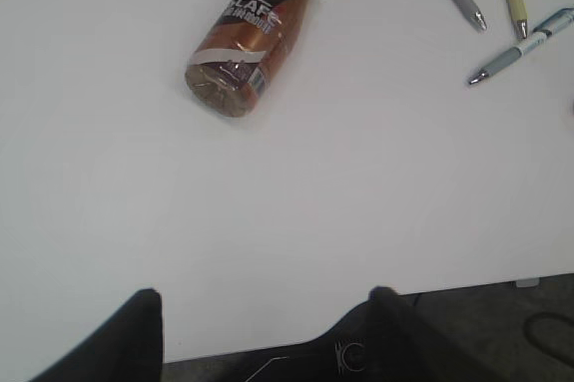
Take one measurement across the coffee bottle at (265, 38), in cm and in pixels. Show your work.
Actual span ≈ 5.7 cm
Opposite edges: (223, 11), (288, 54)
Apparent span = √((288 - 223)² + (54 - 11)²) = 78 px
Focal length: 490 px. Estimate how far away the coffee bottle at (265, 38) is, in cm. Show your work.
Depth = focal length × actual span / apparent span = 490 × 5.7 / 78 = 35.8 cm
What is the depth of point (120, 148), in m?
0.373
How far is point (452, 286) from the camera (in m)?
0.386
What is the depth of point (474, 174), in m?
0.408
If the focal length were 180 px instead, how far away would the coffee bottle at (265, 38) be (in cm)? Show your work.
Depth = focal length × actual span / apparent span = 180 × 5.7 / 78 = 13.2 cm
